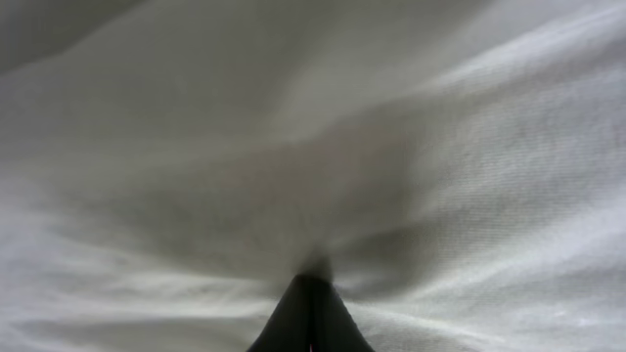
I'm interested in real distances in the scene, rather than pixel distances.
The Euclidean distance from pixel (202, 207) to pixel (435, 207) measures 66 millimeters.
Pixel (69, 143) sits 100 millimeters from the camera.
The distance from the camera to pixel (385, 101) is 69 millimeters.
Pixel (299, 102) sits 74 millimeters from the camera.
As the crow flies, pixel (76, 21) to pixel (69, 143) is 40 millimeters.
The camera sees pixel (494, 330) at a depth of 90 millimeters.
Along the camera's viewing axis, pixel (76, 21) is 80 millimeters out.
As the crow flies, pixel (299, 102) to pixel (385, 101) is 20 millimeters.
